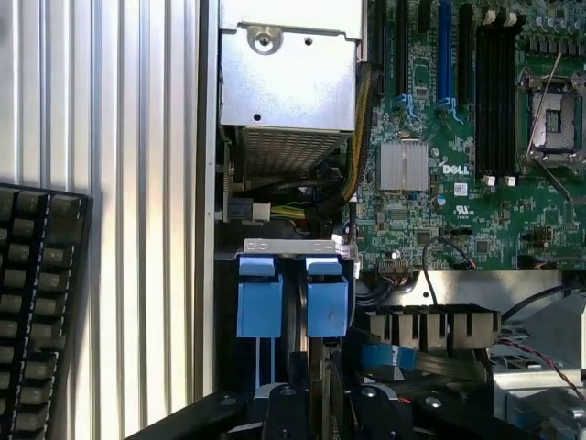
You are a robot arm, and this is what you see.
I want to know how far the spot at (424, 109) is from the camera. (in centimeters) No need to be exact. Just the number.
32
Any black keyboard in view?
Yep
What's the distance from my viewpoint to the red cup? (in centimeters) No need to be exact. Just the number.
Not in the image
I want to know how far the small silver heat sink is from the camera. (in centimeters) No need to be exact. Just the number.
31
